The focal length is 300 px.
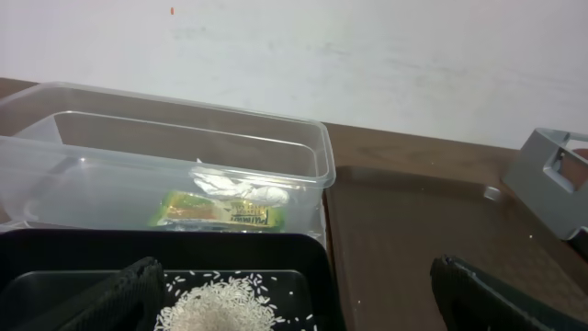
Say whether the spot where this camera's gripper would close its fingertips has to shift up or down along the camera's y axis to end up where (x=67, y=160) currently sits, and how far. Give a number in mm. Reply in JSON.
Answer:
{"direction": "up", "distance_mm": 38}

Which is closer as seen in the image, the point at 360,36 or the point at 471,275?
the point at 471,275

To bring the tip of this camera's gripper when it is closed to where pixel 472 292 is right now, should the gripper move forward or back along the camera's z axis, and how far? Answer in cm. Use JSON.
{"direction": "back", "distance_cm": 2.4}

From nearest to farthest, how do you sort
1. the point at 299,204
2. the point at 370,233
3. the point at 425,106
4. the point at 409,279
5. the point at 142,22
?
the point at 299,204 → the point at 409,279 → the point at 370,233 → the point at 142,22 → the point at 425,106

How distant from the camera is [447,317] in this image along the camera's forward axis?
0.272 ft

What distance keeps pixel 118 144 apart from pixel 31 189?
0.135m

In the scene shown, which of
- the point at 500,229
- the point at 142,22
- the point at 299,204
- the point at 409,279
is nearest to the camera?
the point at 299,204

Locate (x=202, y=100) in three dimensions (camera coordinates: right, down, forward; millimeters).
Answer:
(-187, -131, 593)

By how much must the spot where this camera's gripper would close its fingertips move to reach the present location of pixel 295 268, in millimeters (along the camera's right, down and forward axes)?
(0, 66, 196)

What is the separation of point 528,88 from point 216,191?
65.0cm

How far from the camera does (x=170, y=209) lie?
11.04 inches

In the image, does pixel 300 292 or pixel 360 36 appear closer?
pixel 300 292

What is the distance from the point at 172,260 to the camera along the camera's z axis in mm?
270

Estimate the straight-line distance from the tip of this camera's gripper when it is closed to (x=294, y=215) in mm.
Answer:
184

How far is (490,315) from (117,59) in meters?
0.657

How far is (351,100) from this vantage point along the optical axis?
0.597 m

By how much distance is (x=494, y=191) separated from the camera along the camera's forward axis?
1.513ft

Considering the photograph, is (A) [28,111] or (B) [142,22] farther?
(B) [142,22]

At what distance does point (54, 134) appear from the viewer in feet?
1.161

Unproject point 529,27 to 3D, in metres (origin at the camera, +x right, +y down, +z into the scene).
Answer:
(0.417, -0.249, 0.528)

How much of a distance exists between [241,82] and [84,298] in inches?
21.49

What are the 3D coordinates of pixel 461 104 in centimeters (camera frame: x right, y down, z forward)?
(33.6, -12.6, 60.3)

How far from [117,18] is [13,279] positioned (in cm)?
45.1

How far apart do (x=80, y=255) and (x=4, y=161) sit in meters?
0.098

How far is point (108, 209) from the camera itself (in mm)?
279

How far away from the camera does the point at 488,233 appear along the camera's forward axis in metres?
0.389

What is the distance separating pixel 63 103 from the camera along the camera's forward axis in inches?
13.79
